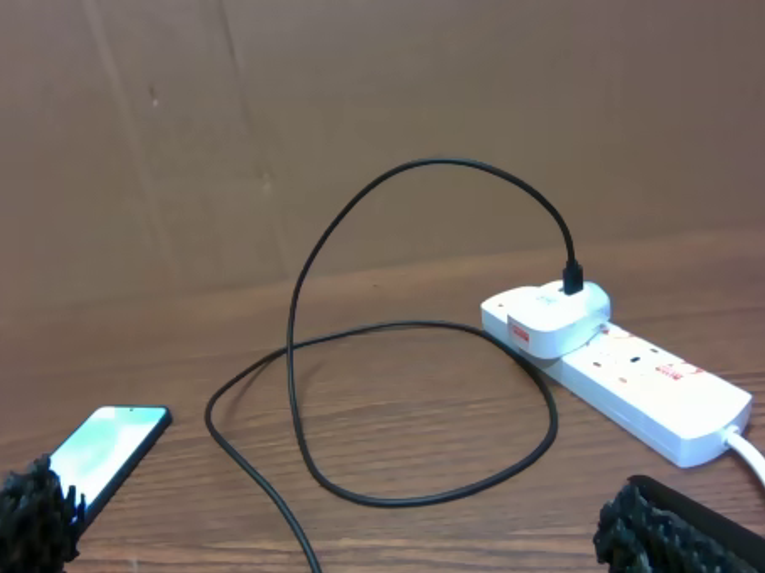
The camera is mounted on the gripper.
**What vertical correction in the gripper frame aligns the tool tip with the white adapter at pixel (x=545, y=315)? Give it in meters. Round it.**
down by 0.10 meters

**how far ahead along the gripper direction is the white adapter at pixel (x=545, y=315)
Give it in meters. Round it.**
0.27 meters

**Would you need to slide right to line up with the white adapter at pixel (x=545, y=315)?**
yes

